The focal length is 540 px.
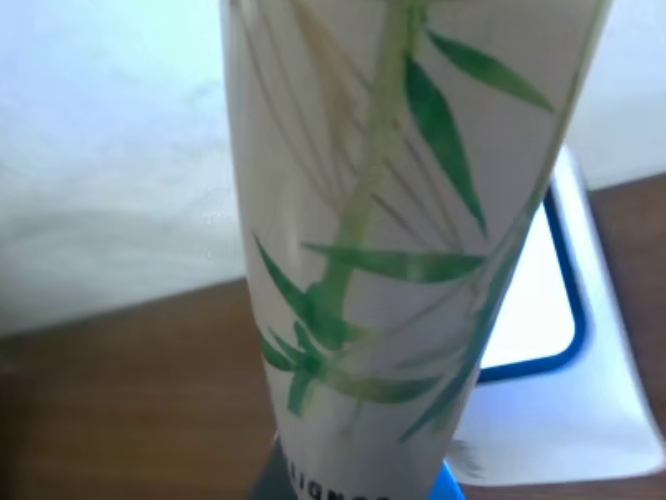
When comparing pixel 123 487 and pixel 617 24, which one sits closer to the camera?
pixel 617 24

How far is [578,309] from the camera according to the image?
17.9 centimetres

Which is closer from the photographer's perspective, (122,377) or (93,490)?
(93,490)

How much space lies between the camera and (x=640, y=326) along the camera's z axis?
229 mm

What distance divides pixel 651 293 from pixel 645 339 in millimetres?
22

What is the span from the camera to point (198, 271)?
44.1 centimetres

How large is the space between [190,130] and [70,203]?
145 mm

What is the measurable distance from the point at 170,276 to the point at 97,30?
0.248 metres

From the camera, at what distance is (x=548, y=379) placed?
0.178 metres

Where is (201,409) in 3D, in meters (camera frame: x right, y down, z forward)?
(-0.092, 0.112, 0.382)

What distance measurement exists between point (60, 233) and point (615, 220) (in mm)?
389

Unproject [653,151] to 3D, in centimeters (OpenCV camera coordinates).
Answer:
(15.3, -4.7, 25.0)

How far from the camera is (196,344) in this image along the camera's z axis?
1.390 feet

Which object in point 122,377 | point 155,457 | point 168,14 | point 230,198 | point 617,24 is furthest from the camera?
point 122,377

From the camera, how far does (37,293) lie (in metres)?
0.542

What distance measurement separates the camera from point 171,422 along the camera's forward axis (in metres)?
0.396

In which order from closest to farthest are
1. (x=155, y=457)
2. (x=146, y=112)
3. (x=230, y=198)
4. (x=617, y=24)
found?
(x=617, y=24) → (x=146, y=112) → (x=230, y=198) → (x=155, y=457)

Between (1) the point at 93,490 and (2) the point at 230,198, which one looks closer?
(2) the point at 230,198

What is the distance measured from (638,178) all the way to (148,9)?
243 mm

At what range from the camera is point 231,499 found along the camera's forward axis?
1.067 ft

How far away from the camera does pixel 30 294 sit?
0.550m

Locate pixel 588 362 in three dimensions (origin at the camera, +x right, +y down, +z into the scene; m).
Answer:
(0.084, 0.037, 0.173)

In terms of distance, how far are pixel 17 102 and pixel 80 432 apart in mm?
295
